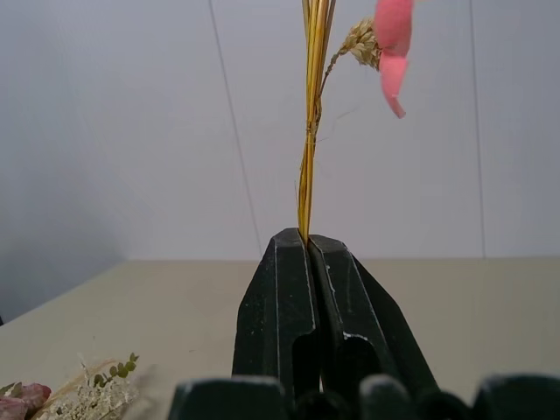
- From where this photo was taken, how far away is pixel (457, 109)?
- 0.505 m
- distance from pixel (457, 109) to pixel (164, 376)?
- 0.538 m
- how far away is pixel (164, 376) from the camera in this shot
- 0.407 m
